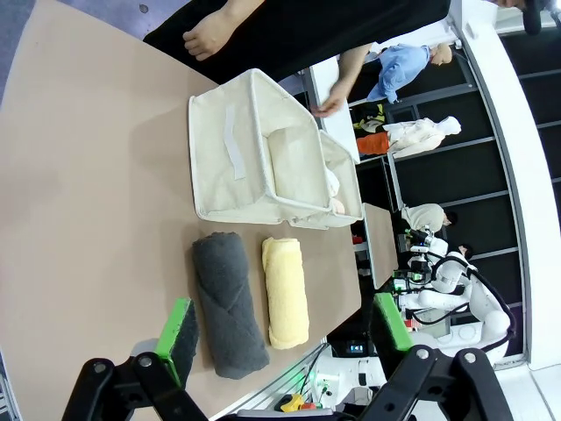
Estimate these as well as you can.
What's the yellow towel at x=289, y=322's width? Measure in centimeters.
7.3 centimeters
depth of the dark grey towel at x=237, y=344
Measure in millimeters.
408 millimeters
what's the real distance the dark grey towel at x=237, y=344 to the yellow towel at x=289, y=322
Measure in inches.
7.1 inches
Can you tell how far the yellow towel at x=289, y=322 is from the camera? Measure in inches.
22.5 inches
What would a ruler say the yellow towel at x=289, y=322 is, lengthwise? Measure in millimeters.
207 millimeters
